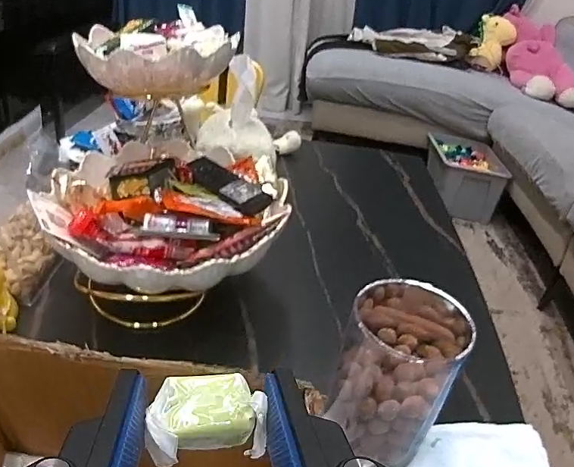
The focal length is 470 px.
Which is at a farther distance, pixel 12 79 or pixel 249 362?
pixel 12 79

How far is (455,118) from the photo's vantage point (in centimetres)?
173.4

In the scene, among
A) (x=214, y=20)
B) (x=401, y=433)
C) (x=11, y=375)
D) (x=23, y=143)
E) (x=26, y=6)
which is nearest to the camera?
(x=11, y=375)

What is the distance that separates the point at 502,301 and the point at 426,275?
79.6cm

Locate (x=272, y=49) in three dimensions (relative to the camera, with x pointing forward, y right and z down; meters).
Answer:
(2.375, -0.053, -0.982)

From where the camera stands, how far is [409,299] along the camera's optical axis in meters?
0.382

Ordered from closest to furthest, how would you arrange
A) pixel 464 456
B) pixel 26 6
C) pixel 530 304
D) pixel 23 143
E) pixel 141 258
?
pixel 464 456 < pixel 141 258 < pixel 23 143 < pixel 530 304 < pixel 26 6

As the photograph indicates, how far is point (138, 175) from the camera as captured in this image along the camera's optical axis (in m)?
0.552

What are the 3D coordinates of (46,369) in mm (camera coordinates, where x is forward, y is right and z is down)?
(253, -147, 85)

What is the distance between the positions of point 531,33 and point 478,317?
217.3 centimetres

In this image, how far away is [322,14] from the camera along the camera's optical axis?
2.357 metres

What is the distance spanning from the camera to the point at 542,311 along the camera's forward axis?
1.256 meters

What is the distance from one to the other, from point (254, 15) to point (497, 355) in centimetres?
223.2

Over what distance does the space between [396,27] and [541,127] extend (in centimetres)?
124.1

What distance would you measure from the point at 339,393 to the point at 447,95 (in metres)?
1.618

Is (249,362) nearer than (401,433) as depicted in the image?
No

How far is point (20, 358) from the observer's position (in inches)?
9.83

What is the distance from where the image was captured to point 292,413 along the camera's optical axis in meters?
0.096

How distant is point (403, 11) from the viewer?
232.9 centimetres

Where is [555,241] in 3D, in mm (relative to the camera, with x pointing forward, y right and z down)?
(1216, 798, 13)

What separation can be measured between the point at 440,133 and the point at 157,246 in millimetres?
1601

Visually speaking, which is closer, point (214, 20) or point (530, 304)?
point (530, 304)

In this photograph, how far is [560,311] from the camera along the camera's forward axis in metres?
1.264
